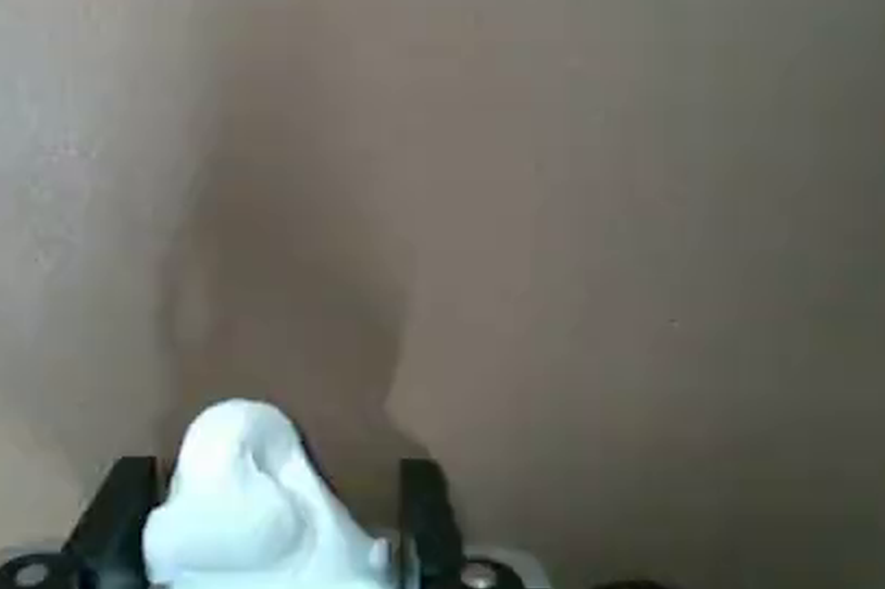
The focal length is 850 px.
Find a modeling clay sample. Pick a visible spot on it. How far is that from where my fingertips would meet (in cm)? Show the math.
Where the fingertips would meet: pixel (281, 500), depth: about 15.6 cm
Modeling clay sample: pixel (264, 564), depth: about 13.2 cm
Forward = object depth - fingertip depth = 13.2 - 15.6 = -2.4 cm
Right of the fingertips: about -0.1 cm
Down from the fingertips: about 0.2 cm
Total distance = sqrt(forward^2 + right^2 + down^2) = sqrt((-2.4)^2 + (-0.1)^2 + 0.2^2) = 2.4 cm
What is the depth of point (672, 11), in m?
0.123
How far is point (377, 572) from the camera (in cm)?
13.8
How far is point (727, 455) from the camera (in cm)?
14.6
